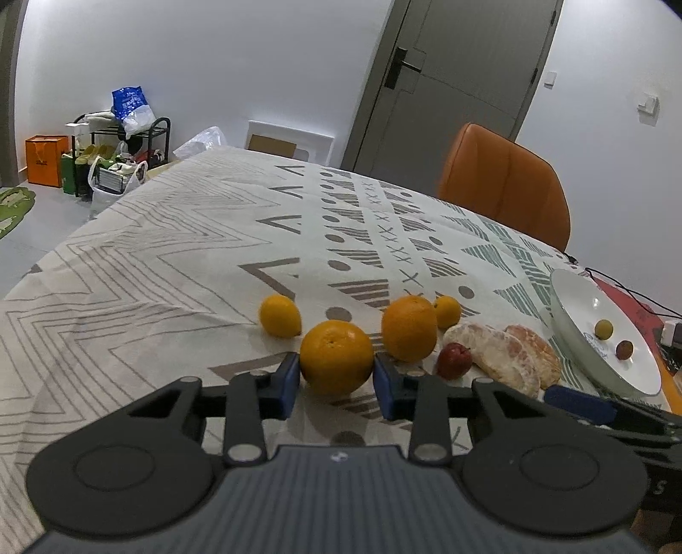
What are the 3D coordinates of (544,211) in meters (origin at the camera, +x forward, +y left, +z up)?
(0.754, -0.592, 0.211)

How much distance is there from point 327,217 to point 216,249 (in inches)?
5.33

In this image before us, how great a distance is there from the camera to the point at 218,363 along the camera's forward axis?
0.160 m

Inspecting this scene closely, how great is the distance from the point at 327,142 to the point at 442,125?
0.620 m

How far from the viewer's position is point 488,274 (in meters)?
0.330

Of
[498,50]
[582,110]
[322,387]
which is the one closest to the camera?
[322,387]

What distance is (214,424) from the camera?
5.10 inches

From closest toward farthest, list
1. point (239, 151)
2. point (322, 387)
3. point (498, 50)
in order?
point (322, 387)
point (239, 151)
point (498, 50)

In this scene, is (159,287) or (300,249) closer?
(159,287)

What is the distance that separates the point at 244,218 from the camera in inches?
11.18

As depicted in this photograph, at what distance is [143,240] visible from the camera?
215 mm

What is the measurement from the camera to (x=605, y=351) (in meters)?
0.282

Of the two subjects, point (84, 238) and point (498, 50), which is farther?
point (498, 50)

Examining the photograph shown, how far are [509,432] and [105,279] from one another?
0.232m

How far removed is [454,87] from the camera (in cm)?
133.9

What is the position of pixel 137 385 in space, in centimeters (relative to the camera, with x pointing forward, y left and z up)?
(13.1, 10.2, -5.1)

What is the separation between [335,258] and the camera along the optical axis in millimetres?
260

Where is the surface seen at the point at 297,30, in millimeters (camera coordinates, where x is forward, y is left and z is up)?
(1179, 202, 1254)

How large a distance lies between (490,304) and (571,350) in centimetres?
10.1

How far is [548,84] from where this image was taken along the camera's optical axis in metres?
1.160

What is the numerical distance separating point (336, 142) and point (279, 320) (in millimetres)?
1564

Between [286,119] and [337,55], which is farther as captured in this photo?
[286,119]

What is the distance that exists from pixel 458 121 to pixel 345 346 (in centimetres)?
171.5
